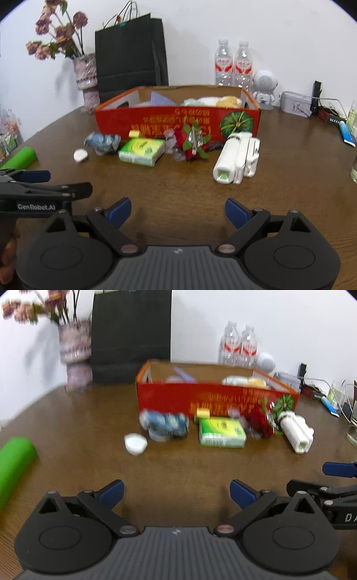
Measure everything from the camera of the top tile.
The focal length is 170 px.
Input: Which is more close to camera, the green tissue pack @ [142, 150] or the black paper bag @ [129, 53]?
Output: The green tissue pack.
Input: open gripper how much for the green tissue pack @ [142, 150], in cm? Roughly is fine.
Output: 7 cm.
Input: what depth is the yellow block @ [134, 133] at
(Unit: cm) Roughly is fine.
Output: 29 cm.
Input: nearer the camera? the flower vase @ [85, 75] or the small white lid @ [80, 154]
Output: The small white lid.
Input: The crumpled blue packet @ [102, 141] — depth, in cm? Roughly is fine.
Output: 28 cm.
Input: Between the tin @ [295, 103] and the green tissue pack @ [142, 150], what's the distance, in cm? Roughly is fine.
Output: 50 cm.
